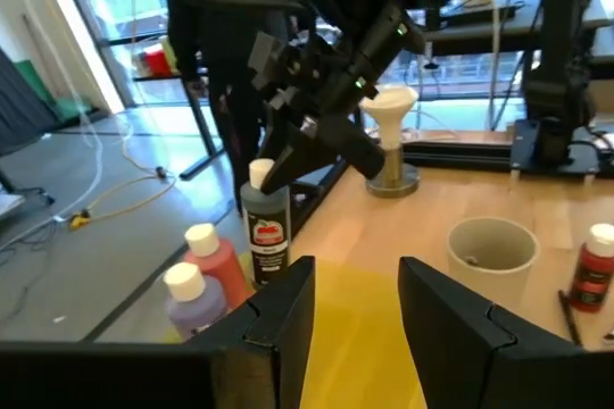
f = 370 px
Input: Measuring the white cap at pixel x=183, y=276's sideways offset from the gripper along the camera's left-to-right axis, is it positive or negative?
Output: negative
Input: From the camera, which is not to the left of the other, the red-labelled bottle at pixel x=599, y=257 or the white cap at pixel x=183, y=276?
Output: the red-labelled bottle
